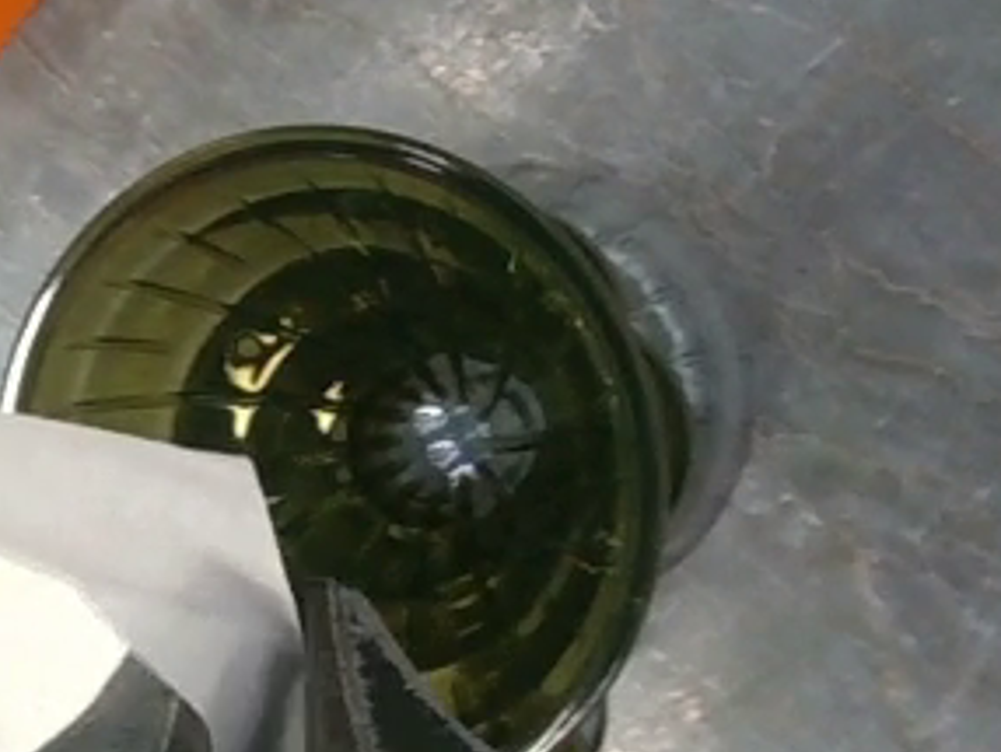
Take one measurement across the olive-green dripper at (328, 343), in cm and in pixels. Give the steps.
Real span ≈ 9.8 cm
Opposite edges: (124, 197), (656, 578)
Span in pixels = √((656 - 124)² + (578 - 197)²) = 654 px
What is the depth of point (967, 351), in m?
0.349
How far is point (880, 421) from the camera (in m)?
0.357
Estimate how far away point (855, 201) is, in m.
0.354
